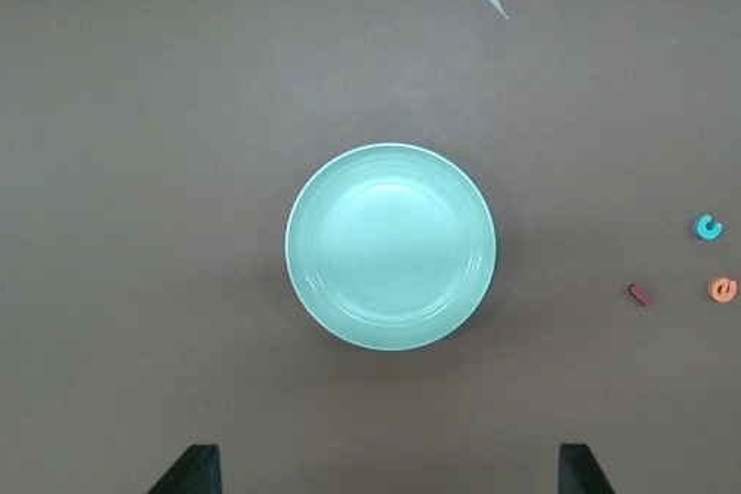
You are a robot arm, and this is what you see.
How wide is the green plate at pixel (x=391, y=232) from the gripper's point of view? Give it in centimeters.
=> 19.7
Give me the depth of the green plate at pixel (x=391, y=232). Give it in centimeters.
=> 55.6
